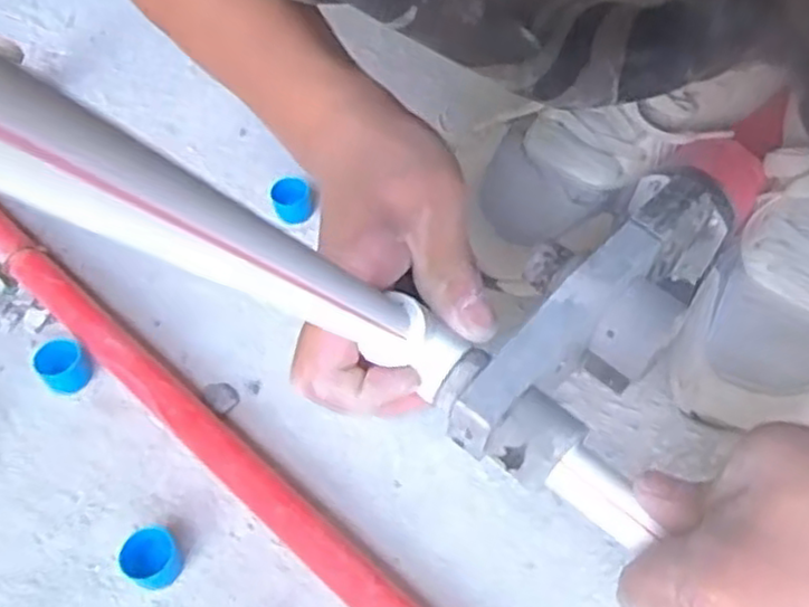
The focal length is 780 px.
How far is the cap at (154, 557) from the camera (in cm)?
35.0
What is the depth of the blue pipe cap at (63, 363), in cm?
41.3
